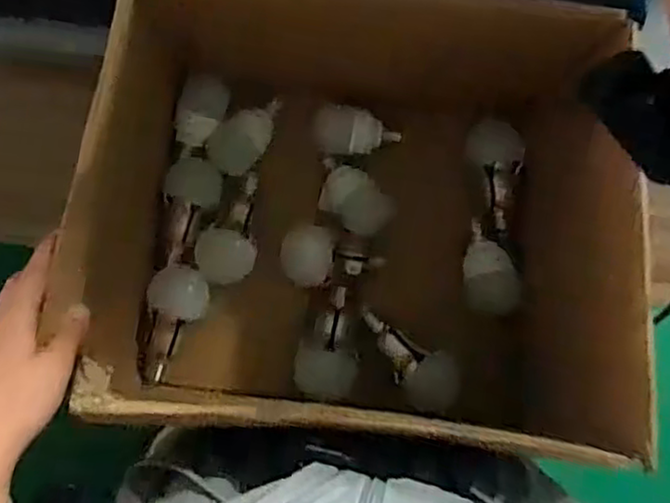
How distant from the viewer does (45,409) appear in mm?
425

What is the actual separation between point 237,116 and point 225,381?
0.846ft

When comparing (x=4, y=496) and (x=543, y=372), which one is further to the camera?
(x=543, y=372)

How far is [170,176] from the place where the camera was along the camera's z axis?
657mm

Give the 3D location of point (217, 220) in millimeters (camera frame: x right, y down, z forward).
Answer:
(-115, -33, 655)

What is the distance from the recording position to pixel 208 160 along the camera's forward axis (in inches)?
26.26

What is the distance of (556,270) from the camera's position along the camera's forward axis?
1.919 ft

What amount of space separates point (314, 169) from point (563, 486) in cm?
35.1

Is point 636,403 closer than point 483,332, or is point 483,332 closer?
point 636,403

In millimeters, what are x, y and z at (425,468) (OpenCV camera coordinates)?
(57, 137, 476)

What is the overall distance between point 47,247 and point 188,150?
23.1 cm

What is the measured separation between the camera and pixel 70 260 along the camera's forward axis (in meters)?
0.469

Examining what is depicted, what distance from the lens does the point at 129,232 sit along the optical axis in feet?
1.845

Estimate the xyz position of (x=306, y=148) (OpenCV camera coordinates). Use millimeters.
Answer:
(-31, -108, 690)

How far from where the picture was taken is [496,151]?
68.4cm

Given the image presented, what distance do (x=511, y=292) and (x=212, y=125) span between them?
33.2 cm

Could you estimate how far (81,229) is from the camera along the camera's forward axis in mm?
474

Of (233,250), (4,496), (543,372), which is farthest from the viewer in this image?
(233,250)

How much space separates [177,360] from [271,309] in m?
0.101

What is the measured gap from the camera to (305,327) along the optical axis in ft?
2.248

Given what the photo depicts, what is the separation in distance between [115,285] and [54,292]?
0.095 m

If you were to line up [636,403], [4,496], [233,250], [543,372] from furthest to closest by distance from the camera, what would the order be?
[233,250]
[543,372]
[636,403]
[4,496]

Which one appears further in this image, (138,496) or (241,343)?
(241,343)
